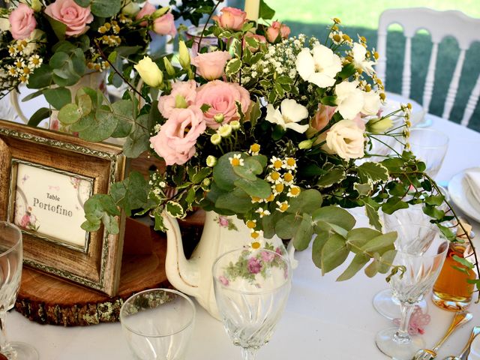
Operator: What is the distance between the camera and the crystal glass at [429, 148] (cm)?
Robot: Approximately 138.8 centimetres
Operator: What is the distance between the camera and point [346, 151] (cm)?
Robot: Approximately 96.6 centimetres
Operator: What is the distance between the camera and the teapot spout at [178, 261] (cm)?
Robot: Approximately 112.4 centimetres
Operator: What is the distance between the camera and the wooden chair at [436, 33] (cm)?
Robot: Approximately 227.1 centimetres
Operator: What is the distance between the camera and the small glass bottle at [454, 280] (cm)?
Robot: Approximately 121.7 centimetres
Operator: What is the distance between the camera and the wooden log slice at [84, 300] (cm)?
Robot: Approximately 113.9 centimetres
